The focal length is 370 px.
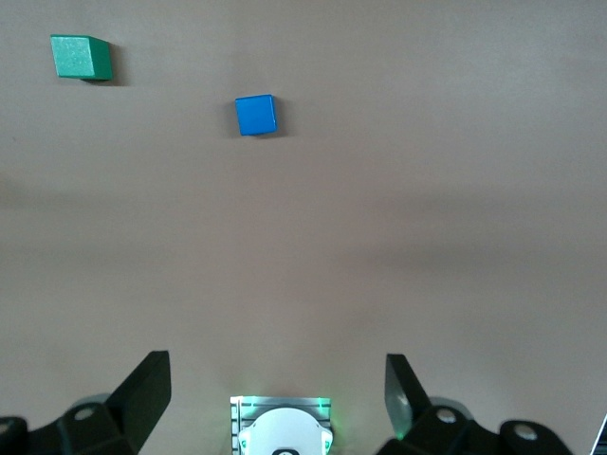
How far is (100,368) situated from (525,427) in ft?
2.482

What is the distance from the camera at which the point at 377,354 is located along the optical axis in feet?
2.247

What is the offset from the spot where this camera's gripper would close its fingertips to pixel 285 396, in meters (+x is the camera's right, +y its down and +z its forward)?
(-0.028, 0.267, 0.547)

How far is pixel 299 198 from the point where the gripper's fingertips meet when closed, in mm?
434

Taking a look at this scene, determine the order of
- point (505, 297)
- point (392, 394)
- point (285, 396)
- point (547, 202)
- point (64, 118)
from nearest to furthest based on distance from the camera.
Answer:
point (392, 394) → point (64, 118) → point (547, 202) → point (505, 297) → point (285, 396)

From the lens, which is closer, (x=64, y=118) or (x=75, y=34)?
(x=75, y=34)

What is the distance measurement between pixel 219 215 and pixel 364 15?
36.2cm

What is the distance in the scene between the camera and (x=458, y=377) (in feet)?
2.324

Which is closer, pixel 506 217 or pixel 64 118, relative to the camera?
pixel 64 118

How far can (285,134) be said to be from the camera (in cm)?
55.2

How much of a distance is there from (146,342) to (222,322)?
14.6 cm

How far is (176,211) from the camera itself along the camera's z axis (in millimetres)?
585

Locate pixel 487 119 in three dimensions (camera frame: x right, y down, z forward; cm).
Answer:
(27.6, -16.6, 55.5)

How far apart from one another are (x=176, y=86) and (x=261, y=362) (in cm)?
49.2

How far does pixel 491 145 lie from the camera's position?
567 mm

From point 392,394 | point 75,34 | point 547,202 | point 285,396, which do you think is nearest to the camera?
point 392,394

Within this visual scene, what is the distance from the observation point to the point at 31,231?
587 mm

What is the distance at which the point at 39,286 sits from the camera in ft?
2.031

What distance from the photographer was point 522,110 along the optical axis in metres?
0.552

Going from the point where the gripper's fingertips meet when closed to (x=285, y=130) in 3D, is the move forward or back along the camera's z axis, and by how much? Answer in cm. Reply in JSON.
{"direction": "forward", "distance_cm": 38.6}

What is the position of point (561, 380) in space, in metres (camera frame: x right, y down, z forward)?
(0.504, 0.300, 0.718)

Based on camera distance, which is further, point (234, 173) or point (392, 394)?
point (234, 173)

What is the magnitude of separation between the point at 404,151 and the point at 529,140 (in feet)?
0.647

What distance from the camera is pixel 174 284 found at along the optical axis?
0.626 meters

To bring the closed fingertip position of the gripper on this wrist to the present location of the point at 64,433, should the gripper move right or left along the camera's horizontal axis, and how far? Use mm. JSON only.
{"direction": "left", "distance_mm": 54}

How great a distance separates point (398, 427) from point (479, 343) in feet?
2.119

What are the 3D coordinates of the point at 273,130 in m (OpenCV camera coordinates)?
(-0.045, -0.136, 0.507)
